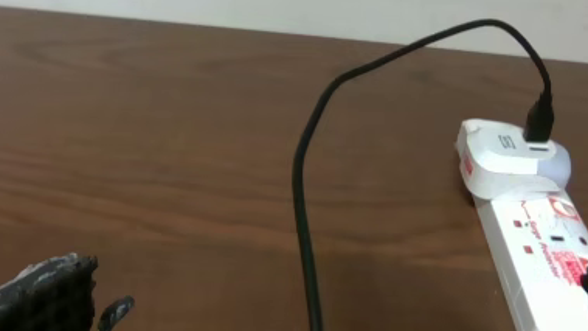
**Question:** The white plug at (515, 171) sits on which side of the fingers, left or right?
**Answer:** Right.

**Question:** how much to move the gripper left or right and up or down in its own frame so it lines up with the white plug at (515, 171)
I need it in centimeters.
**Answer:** Right: 12.3cm, down: 10.6cm.

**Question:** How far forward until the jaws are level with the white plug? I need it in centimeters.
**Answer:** About 22.1cm.

